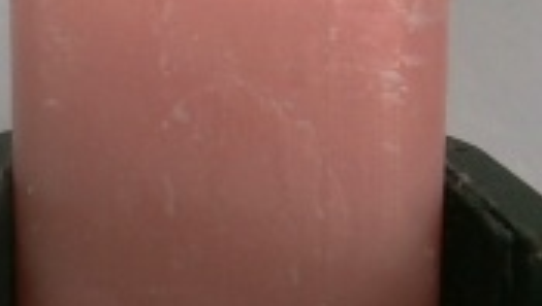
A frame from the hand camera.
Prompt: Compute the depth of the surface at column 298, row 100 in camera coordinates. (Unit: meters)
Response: approximately 0.07 m

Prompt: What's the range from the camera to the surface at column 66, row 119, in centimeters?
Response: approximately 7 cm

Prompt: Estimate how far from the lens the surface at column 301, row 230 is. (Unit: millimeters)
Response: approximately 74 mm

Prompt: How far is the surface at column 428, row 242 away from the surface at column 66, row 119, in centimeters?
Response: approximately 4 cm

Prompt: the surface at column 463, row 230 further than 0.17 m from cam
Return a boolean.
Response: false

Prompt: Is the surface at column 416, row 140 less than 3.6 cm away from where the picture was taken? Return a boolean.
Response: false

